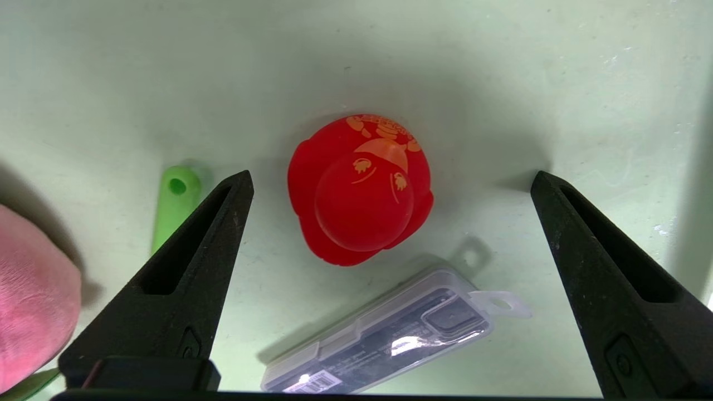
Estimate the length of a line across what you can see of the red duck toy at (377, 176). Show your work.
True span ≈ 4.2 cm
Opposite edges: (298, 215), (424, 155)
Span in pixels = √((424 - 298)² + (215 - 155)²) = 140 px
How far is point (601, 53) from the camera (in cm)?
9.7
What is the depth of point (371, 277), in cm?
15.5
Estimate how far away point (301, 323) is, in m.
0.179
